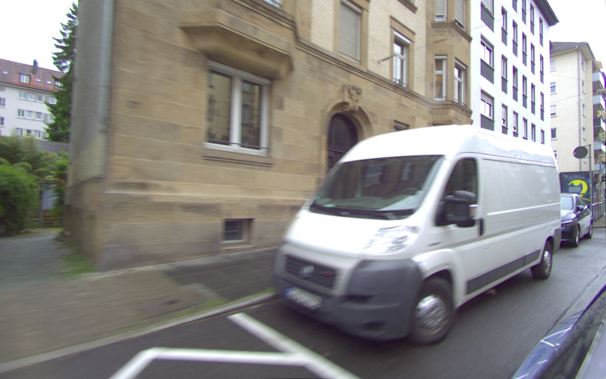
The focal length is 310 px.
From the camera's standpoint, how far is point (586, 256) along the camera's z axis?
299 inches

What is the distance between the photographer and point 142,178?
5858 millimetres

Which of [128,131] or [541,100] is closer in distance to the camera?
[128,131]

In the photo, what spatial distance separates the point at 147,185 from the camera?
5889mm

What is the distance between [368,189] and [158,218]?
12.9 ft

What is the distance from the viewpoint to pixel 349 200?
4.17m

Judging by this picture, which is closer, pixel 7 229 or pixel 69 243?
pixel 69 243

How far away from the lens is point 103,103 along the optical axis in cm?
595

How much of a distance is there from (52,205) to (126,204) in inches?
476

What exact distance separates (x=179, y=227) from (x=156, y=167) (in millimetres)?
1219

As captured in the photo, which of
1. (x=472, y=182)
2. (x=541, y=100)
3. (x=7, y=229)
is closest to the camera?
(x=472, y=182)

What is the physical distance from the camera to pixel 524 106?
69.8ft

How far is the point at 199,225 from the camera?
649 cm

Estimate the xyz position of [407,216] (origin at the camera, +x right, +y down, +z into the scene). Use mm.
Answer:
(1109, 296, 3194)

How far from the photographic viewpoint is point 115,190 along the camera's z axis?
5.56 meters

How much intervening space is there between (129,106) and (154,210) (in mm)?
1880

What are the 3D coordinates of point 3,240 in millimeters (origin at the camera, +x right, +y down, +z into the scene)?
(-13236, 2338, 14044)

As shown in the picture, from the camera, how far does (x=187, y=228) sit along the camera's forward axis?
20.7ft

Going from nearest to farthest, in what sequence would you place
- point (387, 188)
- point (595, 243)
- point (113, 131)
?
point (387, 188) < point (113, 131) < point (595, 243)

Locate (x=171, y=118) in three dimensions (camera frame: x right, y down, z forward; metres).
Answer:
(-2.52, -1.29, 6.21)

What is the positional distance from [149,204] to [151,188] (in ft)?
1.00

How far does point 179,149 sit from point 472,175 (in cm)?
520

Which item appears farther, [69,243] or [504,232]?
[69,243]
